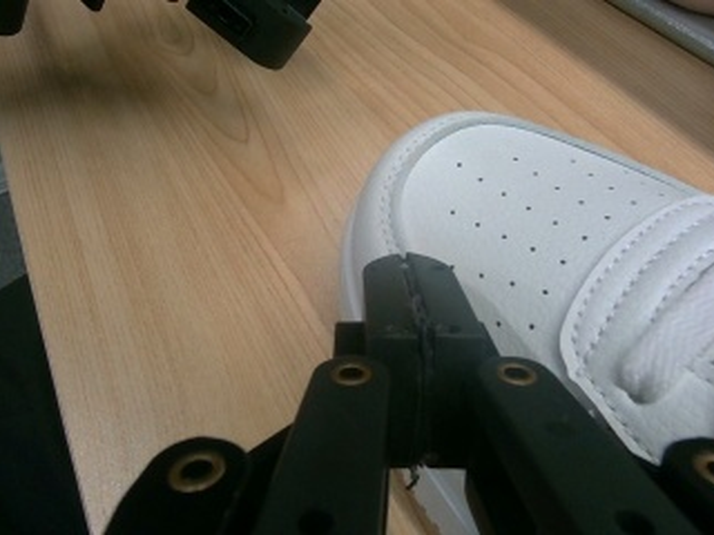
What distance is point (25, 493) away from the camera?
0.216 m

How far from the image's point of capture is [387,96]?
0.223 metres

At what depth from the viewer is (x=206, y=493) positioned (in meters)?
0.054

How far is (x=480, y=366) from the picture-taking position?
0.243 ft

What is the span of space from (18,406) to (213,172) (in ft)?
0.493

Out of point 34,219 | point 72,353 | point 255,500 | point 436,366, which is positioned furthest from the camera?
point 34,219

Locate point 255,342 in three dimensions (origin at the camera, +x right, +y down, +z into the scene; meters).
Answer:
(-0.034, 0.025, 0.165)

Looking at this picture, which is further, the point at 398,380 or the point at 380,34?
the point at 380,34

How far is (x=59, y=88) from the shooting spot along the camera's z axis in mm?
244

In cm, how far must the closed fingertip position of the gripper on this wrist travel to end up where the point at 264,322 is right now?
7.1

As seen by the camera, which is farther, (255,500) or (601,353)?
(601,353)

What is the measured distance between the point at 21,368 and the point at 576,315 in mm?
260

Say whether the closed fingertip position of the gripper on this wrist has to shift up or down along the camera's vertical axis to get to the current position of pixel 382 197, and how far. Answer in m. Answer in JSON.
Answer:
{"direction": "up", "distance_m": 0.029}

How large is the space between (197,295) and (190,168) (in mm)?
63

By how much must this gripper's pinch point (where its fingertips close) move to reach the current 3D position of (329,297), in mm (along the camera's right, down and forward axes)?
(-20, 2, 59)

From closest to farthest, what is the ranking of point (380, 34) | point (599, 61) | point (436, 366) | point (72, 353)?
point (436, 366), point (72, 353), point (599, 61), point (380, 34)

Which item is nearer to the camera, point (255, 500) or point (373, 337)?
point (255, 500)

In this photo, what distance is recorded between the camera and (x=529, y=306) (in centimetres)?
9.9

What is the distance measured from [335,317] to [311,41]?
0.516 feet

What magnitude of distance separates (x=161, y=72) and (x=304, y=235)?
13.0cm

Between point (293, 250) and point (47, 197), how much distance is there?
113 millimetres

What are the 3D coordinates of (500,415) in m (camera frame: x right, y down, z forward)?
(0.019, 0.020, 0.064)

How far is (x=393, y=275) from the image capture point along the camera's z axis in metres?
0.105

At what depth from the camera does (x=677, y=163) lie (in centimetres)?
19.0

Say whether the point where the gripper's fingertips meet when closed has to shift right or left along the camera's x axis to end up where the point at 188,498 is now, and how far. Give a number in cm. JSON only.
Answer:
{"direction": "left", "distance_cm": 2.9}

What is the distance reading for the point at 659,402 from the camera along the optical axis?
0.079m

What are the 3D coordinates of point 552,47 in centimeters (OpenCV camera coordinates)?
(9.4, -10.6, 23.1)
